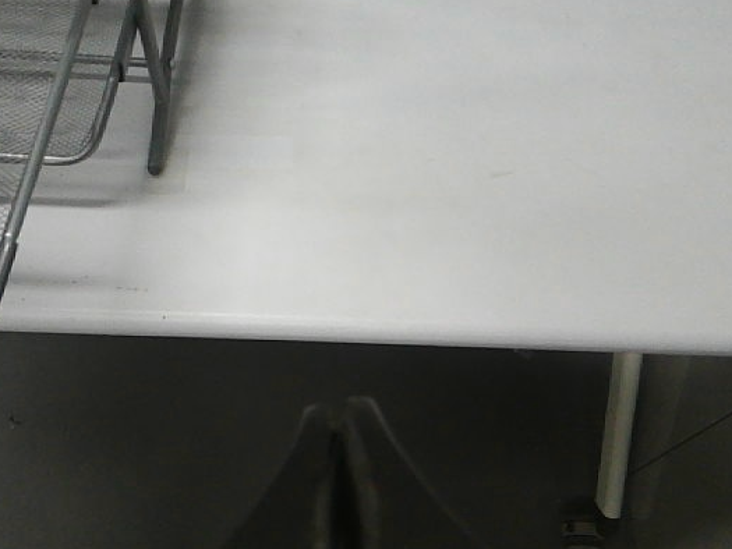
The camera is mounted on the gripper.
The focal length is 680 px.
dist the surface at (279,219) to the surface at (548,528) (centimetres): 85.0
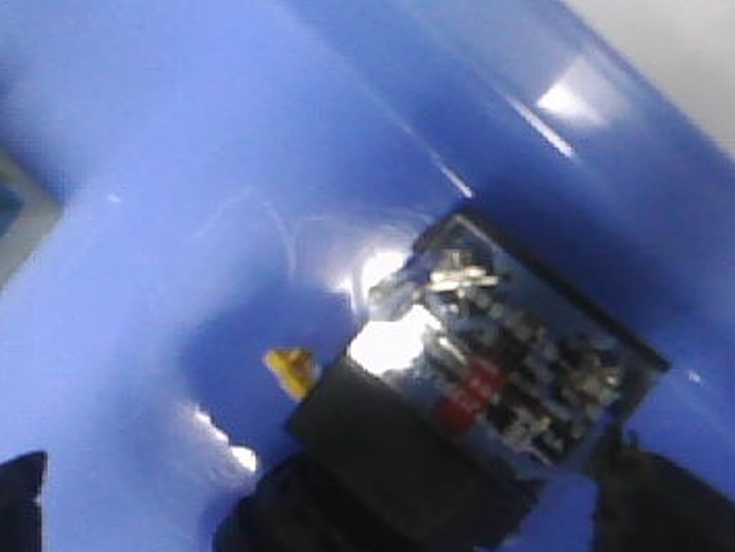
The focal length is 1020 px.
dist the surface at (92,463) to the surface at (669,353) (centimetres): 9.9
